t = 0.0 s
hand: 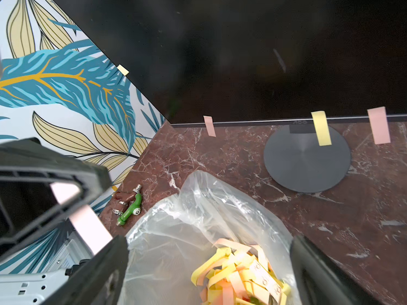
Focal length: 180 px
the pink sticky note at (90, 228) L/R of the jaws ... left
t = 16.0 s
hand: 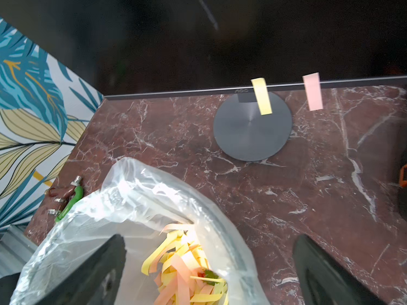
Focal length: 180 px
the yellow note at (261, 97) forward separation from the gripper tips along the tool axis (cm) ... 25.2
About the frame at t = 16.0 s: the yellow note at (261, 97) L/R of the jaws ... right
